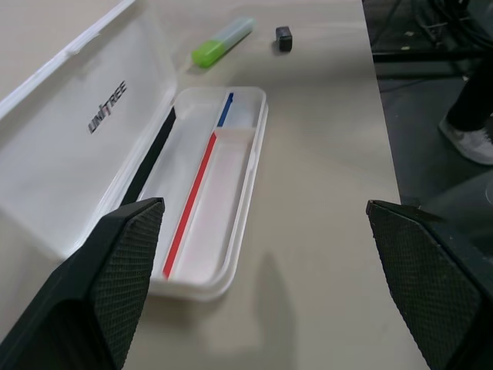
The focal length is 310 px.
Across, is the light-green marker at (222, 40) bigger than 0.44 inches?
Yes.
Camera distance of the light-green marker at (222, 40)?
340 millimetres.
